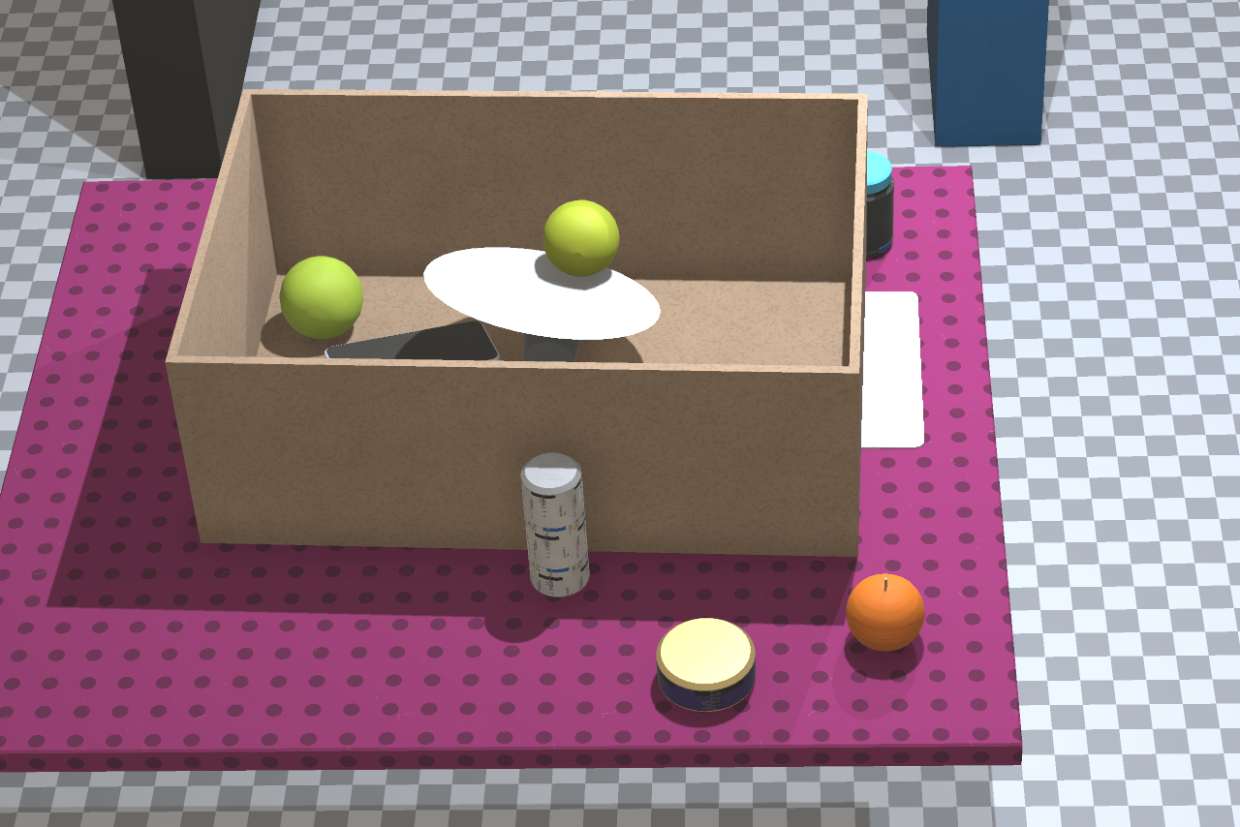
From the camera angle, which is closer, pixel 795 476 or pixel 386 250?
pixel 795 476

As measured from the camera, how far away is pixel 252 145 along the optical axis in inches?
115.05

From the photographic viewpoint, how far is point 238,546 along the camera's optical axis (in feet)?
9.073

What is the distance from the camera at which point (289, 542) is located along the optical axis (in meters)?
2.762

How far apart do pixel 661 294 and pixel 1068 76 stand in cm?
149.9

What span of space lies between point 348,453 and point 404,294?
0.371 meters

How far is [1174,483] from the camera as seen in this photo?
3694mm

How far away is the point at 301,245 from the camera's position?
303.4 centimetres

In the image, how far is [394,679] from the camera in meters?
2.633

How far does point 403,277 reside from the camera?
119.57 inches

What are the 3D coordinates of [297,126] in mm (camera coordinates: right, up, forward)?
(-312, 278, 2933)

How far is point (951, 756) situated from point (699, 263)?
2.172 feet

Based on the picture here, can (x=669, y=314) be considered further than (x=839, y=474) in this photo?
Yes

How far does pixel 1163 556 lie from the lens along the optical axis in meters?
3.603

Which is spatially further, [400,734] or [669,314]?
[669,314]

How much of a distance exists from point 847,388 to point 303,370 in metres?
0.469

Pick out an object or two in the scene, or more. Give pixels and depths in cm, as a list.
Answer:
- plate (540, 294): 286.8 cm

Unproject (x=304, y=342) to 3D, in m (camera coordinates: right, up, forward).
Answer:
(-0.309, 0.070, 2.970)
